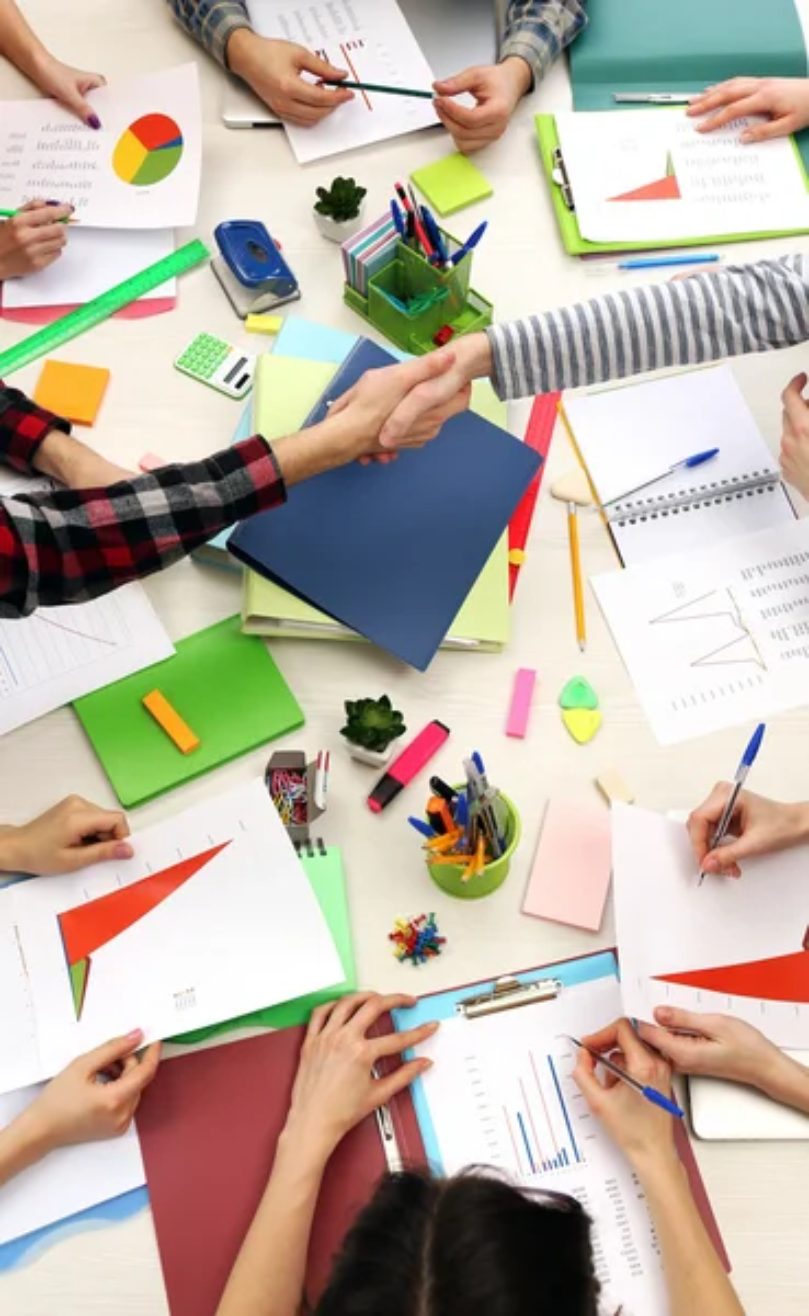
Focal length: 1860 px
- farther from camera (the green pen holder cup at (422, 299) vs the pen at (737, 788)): The green pen holder cup
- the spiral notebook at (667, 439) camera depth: 201 cm
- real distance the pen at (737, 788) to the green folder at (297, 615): 47 cm
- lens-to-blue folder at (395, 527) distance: 190 cm
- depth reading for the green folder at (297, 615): 187 cm
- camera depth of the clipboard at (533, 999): 173 cm
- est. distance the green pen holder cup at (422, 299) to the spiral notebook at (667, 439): 31 cm
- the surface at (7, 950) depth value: 175 cm
